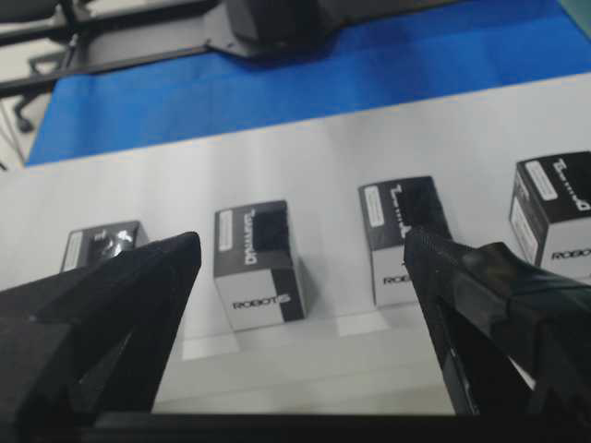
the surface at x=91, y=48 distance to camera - 34.4 inches
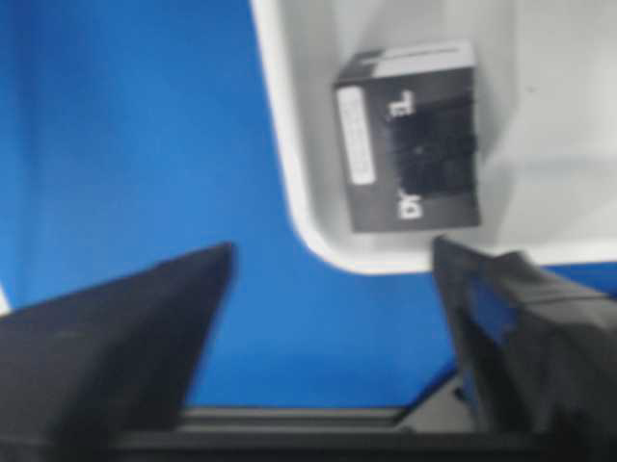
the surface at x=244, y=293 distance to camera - 12.6 inches
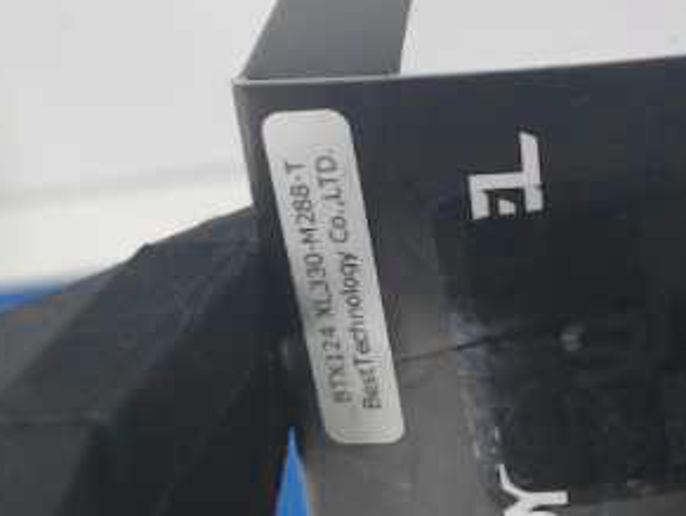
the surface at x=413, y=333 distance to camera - 5.6 inches
